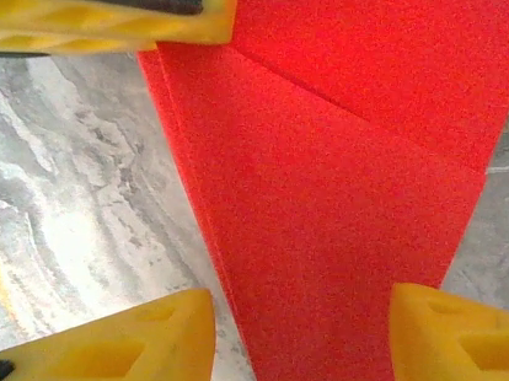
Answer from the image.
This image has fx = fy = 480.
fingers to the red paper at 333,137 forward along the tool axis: 36 millimetres
